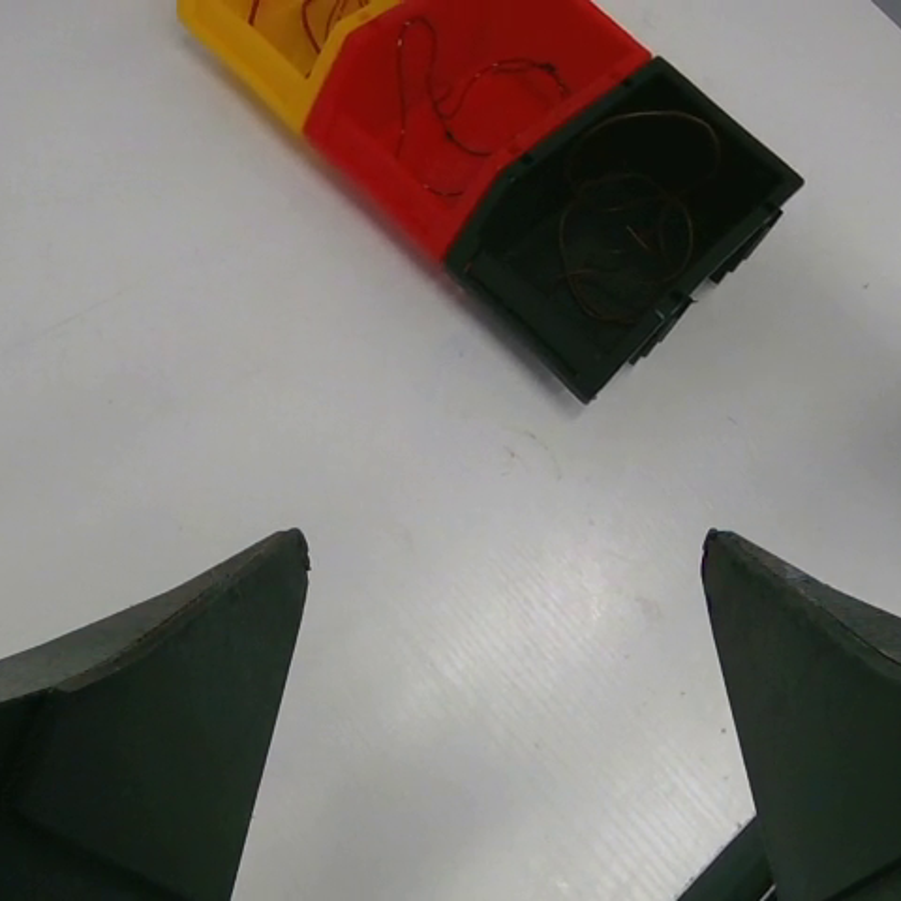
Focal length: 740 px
The straight-line distance between the gripper tips and the black plastic bin at (650, 196) is 41 centimeters.
The red plastic bin at (442, 89) is positioned to the gripper's left.
